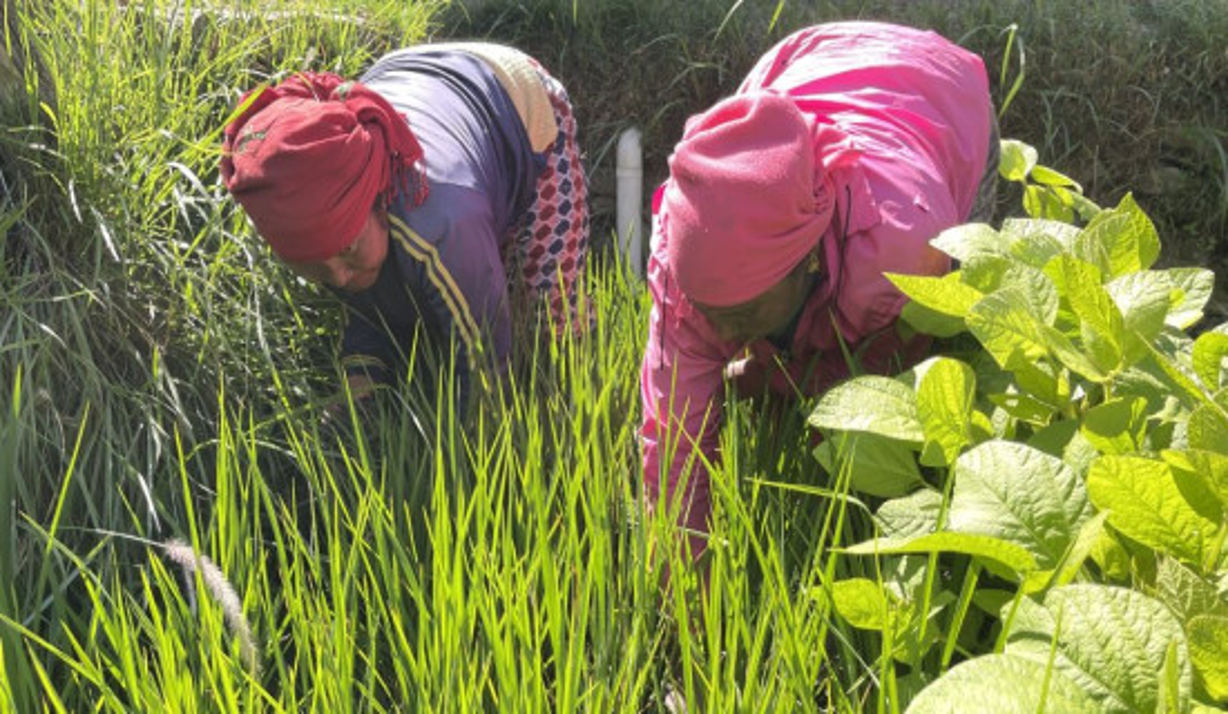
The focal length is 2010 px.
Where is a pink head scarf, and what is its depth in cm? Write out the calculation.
Location: (744, 199)
Edges: (711, 304), (775, 94)
Size in pixels = √((775 - 711)² + (304 - 94)²) = 220 px
Physical size ≈ 25.2 cm
Depth = focal length · physical size / size in pixels = 2010 · 25.2 / 220 = 230.2 cm
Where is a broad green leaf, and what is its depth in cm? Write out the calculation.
Location: (952, 545)
Edges: (847, 547), (1034, 558)
Size in pixels = √((1034 - 847)² + (558 - 547)²) = 187 px
Physical size ≈ 16.0 cm
Depth = focal length · physical size / size in pixels = 2010 · 16.0 / 187 = 172.0 cm
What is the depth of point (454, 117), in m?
3.191
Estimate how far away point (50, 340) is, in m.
2.745
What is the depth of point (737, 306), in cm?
240.5
